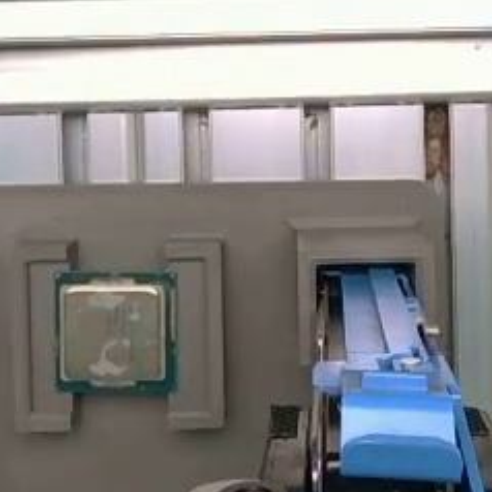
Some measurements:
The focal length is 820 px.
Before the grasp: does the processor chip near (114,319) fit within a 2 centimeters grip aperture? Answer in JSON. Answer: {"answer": false}
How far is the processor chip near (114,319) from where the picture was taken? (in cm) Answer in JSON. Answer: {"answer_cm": 24.6}
